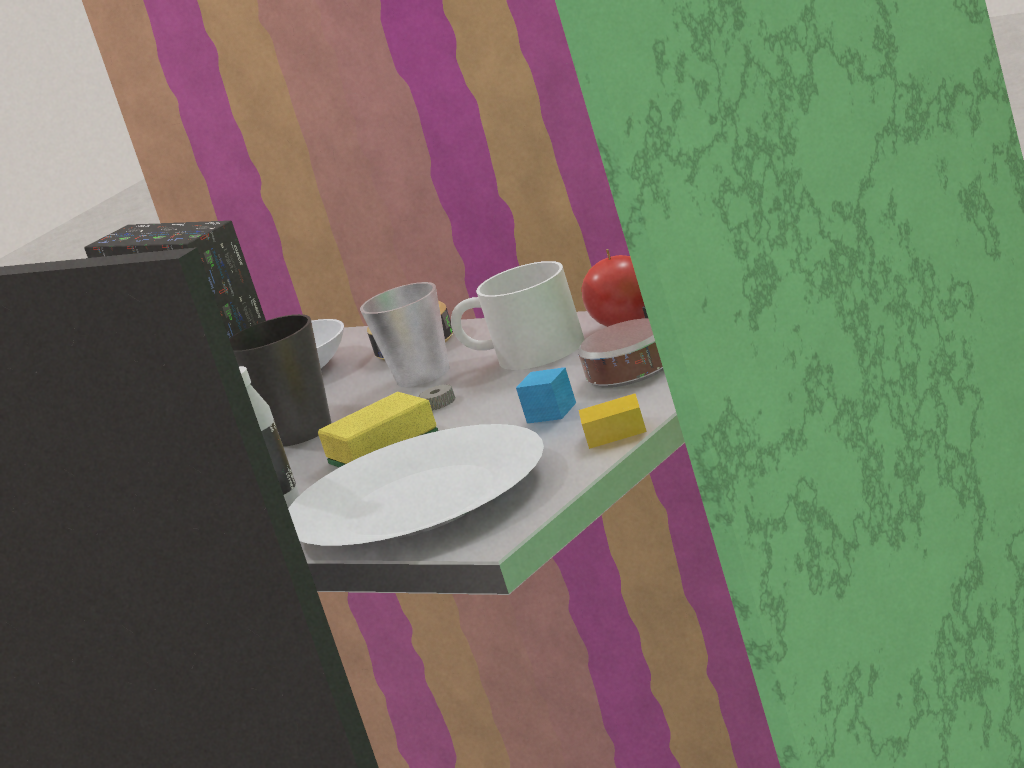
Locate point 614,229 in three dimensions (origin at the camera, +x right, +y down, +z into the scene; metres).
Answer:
(0.115, -0.173, 2.912)

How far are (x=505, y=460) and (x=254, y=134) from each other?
1030mm

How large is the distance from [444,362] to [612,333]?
0.723 ft

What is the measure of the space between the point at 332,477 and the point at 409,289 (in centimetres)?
32.7

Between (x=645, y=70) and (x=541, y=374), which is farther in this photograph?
(x=541, y=374)

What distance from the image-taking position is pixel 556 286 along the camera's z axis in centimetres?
248.7

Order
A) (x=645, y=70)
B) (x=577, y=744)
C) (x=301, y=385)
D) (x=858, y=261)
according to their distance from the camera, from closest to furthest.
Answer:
(x=645, y=70) < (x=858, y=261) < (x=301, y=385) < (x=577, y=744)

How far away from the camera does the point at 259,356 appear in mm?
2450

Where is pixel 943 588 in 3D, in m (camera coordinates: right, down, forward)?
(0.354, 0.168, 2.138)

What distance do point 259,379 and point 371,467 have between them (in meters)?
0.198

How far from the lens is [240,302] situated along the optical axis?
2.522 meters

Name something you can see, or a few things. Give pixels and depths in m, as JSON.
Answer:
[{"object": "mug", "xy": [525, 316], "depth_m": 2.479}, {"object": "plate", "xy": [415, 484], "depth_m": 2.276}]

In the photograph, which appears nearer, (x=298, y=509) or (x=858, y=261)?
(x=858, y=261)

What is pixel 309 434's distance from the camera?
2.489m

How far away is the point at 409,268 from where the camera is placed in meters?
3.112

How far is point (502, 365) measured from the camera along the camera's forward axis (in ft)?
8.273

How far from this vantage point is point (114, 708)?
6.708 feet

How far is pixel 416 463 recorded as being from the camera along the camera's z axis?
7.589ft
